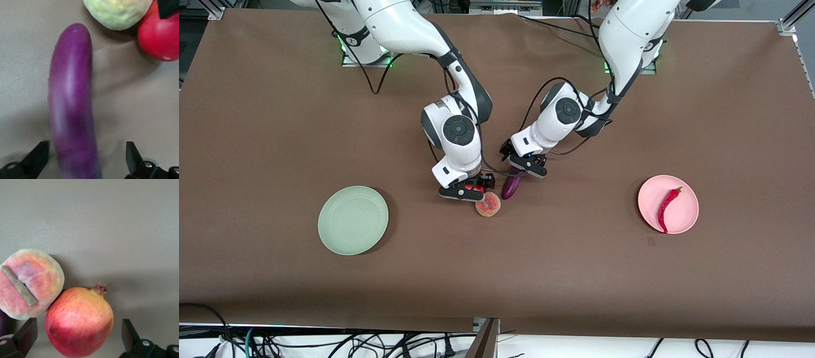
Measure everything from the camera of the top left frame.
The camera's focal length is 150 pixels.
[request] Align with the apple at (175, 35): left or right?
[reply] right
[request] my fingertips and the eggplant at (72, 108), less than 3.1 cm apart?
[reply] no
